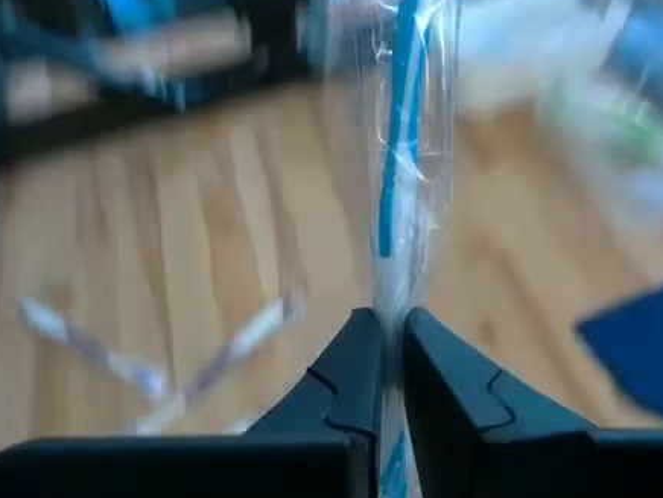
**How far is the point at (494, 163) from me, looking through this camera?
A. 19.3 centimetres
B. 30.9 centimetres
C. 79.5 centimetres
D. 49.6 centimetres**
D

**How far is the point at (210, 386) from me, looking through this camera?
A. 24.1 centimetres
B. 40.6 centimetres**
B

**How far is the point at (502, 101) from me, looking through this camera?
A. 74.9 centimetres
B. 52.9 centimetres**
B

